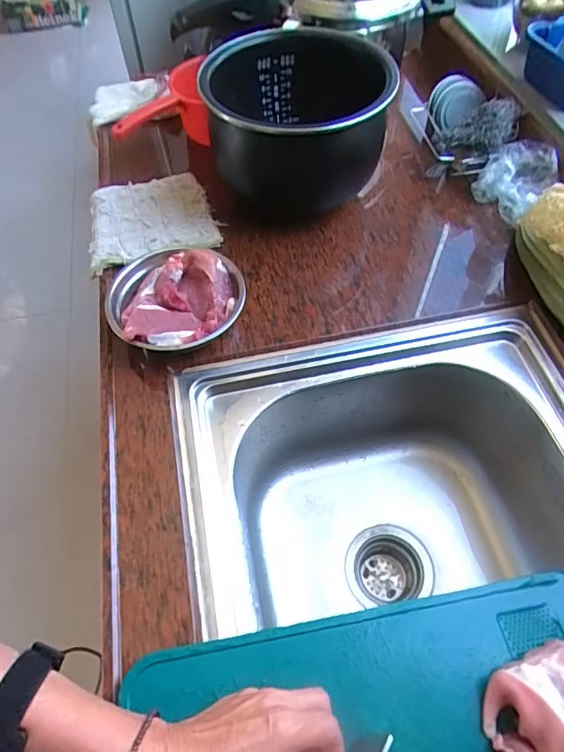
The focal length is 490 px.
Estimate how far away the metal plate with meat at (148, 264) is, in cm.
53.9
